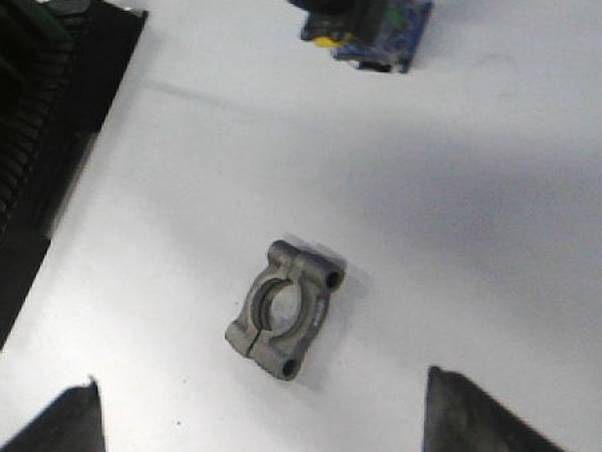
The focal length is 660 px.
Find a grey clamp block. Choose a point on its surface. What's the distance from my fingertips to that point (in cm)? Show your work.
Where the fingertips would meet: at (267, 428), depth: about 11.7 cm
Grey clamp block: at (278, 349), depth: about 27.1 cm
Ahead = object depth - fingertip depth = 27.1 - 11.7 = 15.4 cm
Right of the fingertips: about 0.9 cm
Down from the fingertips: about 1.0 cm
Distance = sqrt(ahead^2 + right^2 + down^2) = sqrt(15.4^2 + 0.9^2 + 1.0^2) = 15.5 cm
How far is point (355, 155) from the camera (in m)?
0.284
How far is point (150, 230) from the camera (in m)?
0.381
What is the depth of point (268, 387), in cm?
28.3
